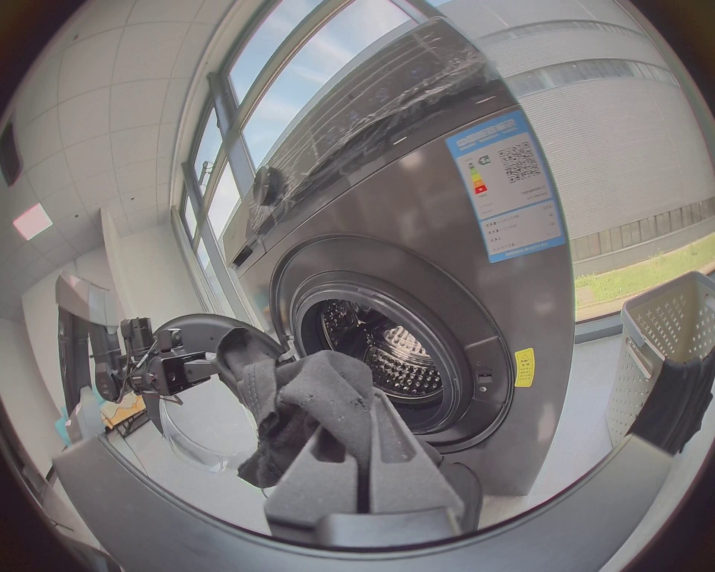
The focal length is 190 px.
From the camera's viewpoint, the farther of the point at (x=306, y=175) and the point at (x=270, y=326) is the point at (x=270, y=326).
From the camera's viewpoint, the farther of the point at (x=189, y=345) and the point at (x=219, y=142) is the point at (x=219, y=142).
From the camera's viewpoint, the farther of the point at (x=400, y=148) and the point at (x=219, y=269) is the point at (x=219, y=269).
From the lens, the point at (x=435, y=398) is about 0.329 meters away.
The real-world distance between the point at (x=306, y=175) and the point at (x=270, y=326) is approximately 0.364 meters.
